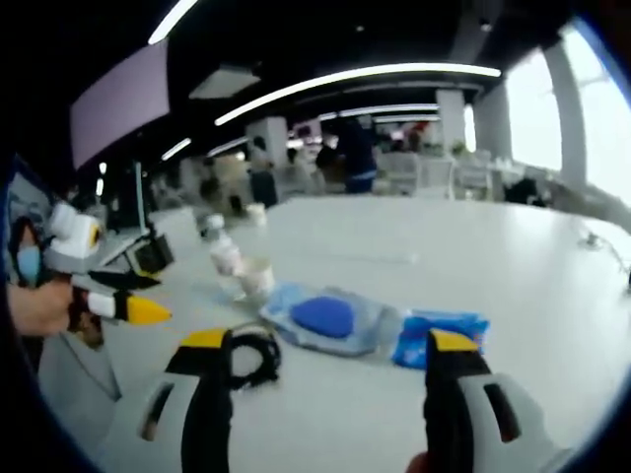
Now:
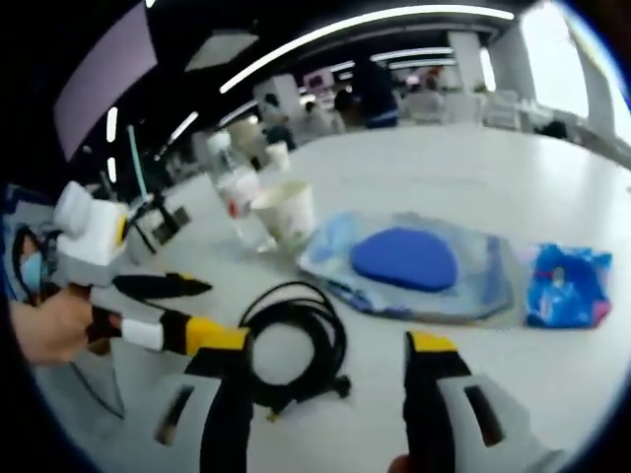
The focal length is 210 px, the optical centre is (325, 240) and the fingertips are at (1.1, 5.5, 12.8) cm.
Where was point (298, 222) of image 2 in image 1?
[262, 287]
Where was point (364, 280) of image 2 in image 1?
[297, 326]
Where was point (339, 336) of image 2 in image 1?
[277, 354]
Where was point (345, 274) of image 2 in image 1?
[286, 322]
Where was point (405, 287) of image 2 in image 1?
[319, 333]
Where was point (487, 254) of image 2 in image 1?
[377, 318]
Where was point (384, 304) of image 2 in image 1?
[305, 341]
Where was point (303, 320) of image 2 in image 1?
[257, 344]
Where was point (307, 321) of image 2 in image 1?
[260, 345]
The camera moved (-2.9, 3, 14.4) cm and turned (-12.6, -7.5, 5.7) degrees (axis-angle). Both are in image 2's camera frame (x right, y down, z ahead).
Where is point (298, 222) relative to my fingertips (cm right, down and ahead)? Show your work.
Match in image 1: (262, 287)
Lens distortion: too large to triangulate
Estimated depth ≈ 22.8 cm
Right of the camera = (x − centre x) × depth / focal length = (298 − 325) × 22.8 / 210 = -2.9 cm
Down from the camera = (y − centre y) × depth / focal length = (222 − 240) × 22.8 / 210 = -2.0 cm
Offset = (right, down, depth) − fingertips = (-2.9, -2.0, 22.8) − (1.1, 5.5, 12.8) = (-4.0, -7.5, 10.0) cm
Between the fingers? no
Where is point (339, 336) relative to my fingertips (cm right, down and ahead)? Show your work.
Match in image 1: (277, 354)
Lens distortion: too large to triangulate
Estimated depth ≈ 15.3 cm
Right of the camera ≈ 1.2 cm
Down from the camera ≈ 7.6 cm
Offset = (right, down, depth) − fingertips = (1.2, 7.6, 15.3) − (1.1, 5.5, 12.8) = (0.1, 2.1, 2.5) cm
Between the fingers? no
